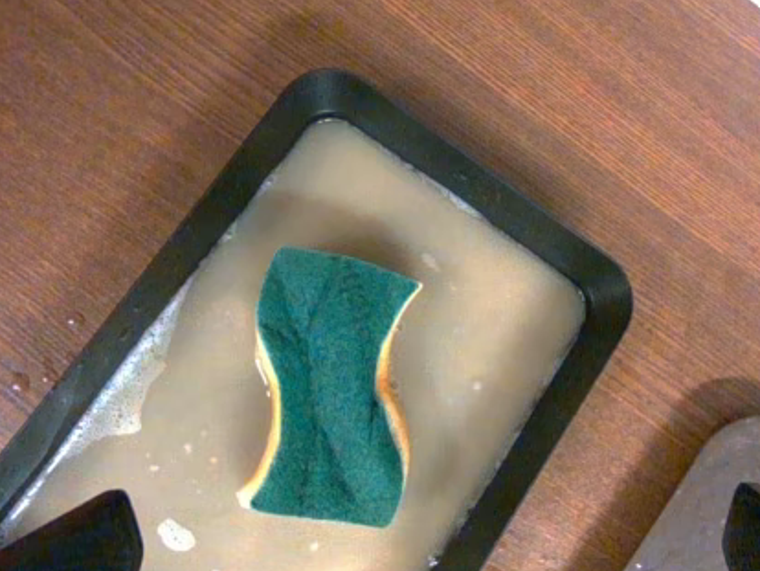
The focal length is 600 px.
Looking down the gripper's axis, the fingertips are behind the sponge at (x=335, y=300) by 16.5 centimetres.
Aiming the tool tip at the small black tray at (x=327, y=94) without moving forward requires 5.1 centimetres left and 4.0 centimetres up.
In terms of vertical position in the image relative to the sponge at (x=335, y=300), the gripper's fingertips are further down.
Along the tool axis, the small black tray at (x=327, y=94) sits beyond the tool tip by 22.5 centimetres.
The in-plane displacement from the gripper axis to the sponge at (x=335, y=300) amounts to 4.4 centimetres left and 3.9 centimetres down.
